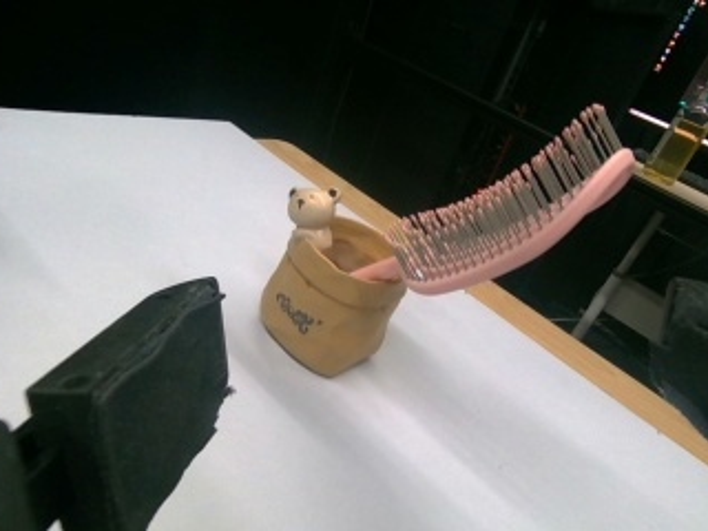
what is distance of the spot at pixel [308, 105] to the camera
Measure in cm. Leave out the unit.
147.2
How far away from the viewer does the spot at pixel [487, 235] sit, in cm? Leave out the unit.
19.7
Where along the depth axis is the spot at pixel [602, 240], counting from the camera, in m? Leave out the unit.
1.529
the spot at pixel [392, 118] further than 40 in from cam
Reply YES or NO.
YES
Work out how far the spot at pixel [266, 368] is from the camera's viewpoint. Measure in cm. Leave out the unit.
29.8
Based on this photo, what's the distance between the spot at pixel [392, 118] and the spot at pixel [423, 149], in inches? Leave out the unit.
5.4
